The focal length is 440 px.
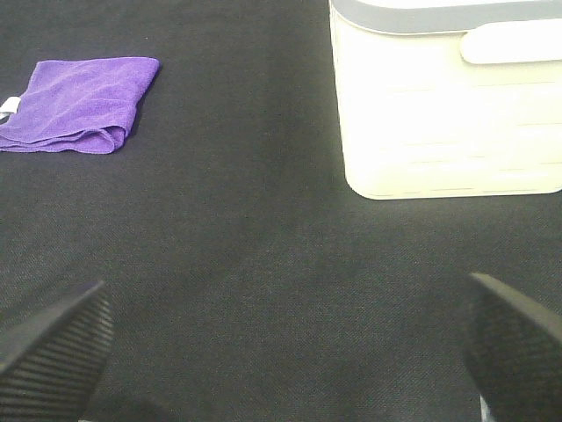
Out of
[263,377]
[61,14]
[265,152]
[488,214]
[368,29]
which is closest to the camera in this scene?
[368,29]

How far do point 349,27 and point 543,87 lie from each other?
14.1cm

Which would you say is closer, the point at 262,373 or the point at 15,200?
the point at 262,373

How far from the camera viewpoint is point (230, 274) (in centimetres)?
38.7

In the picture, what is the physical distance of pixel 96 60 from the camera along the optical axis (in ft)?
1.991

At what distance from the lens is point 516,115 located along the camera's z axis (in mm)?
325

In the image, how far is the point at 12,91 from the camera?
59.4cm

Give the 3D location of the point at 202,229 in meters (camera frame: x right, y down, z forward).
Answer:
(-0.076, 0.032, 0.421)

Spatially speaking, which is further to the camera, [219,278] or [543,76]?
[219,278]

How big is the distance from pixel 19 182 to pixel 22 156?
0.043 metres

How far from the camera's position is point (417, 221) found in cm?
40.5

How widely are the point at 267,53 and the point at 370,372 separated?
440 millimetres

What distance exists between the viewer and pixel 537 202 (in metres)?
0.406

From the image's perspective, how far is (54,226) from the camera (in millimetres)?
437

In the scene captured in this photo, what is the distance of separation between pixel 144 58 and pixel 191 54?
0.211 feet

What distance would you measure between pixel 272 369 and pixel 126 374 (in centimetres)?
11.3

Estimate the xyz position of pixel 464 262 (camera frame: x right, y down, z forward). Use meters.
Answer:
(0.156, 0.056, 0.375)

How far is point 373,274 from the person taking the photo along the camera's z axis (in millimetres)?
375

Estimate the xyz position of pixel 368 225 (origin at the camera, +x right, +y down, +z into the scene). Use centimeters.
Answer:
(8.1, 2.7, 40.8)

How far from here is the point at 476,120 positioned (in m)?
0.331

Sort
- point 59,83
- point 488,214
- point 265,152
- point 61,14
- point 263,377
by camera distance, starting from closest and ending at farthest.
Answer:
point 263,377
point 488,214
point 265,152
point 59,83
point 61,14

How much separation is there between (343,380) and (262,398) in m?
0.060

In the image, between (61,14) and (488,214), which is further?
(61,14)
